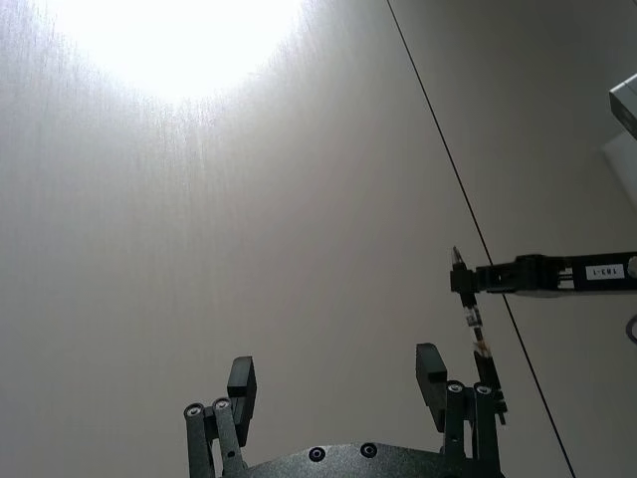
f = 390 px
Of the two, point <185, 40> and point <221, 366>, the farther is point <185, 40>.
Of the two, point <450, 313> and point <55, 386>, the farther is point <450, 313>.
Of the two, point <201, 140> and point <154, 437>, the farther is point <201, 140>.
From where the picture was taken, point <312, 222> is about 49.7 cm away.
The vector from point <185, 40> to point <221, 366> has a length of 44.7 cm.
